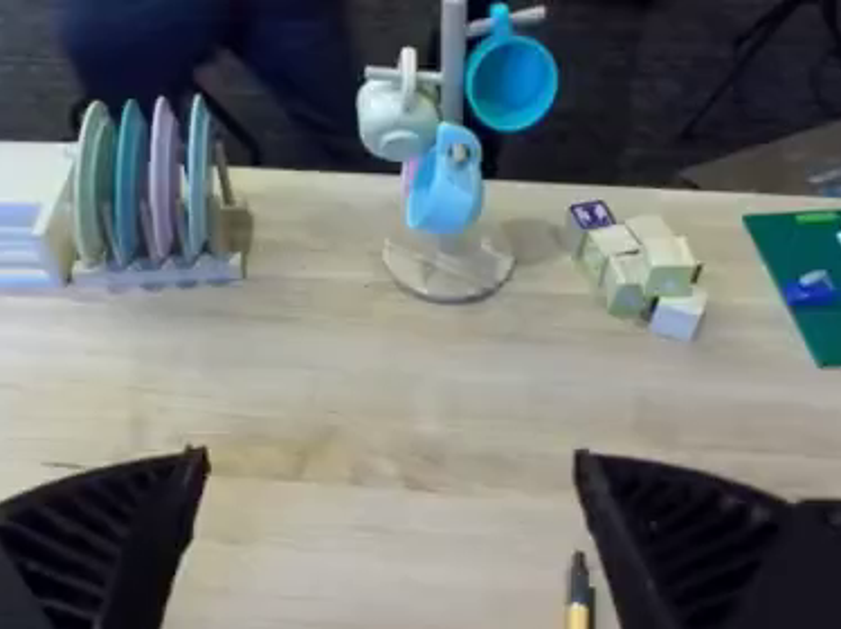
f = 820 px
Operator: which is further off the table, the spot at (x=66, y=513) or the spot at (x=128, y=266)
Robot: The spot at (x=66, y=513)
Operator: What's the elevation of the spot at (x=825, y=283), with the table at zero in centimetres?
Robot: 1.8cm
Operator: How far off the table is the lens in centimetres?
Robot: 44.2cm
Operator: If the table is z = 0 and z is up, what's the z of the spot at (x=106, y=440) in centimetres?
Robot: 0.0cm
